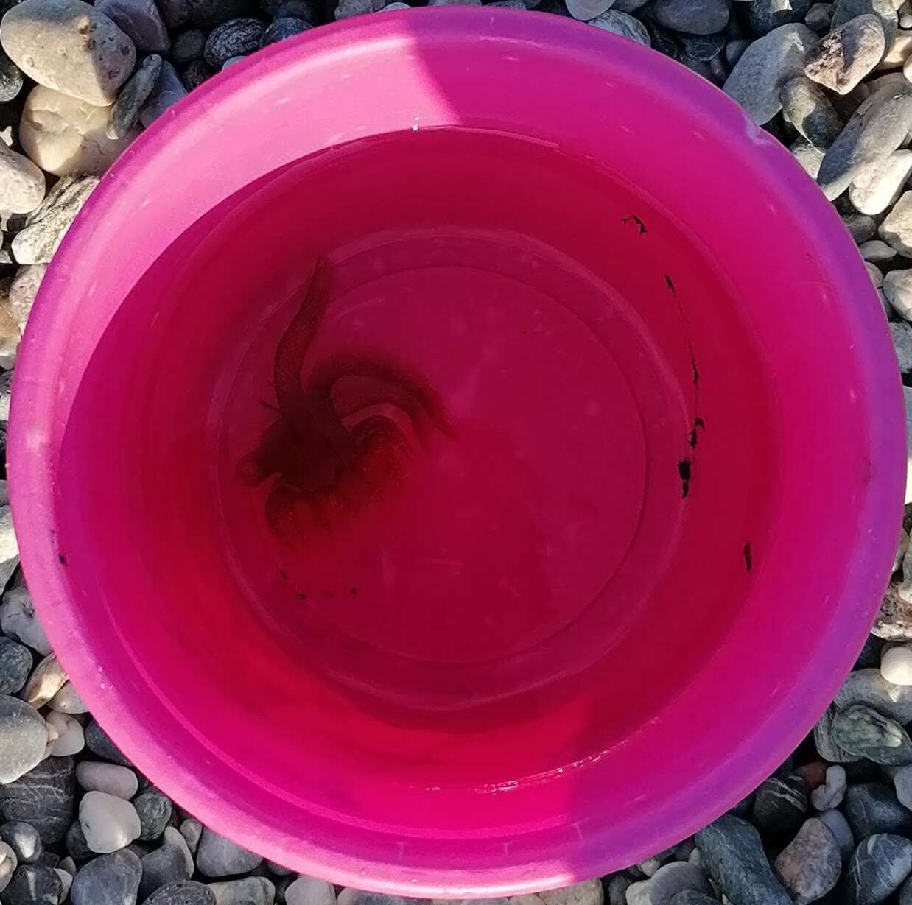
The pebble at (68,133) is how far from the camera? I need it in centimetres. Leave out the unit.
61.1
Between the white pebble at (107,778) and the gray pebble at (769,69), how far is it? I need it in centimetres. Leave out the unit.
37.1
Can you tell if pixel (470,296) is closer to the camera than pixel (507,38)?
no
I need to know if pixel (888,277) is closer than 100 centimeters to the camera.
yes
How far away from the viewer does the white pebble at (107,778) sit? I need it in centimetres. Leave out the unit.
59.3
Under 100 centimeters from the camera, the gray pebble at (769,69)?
yes
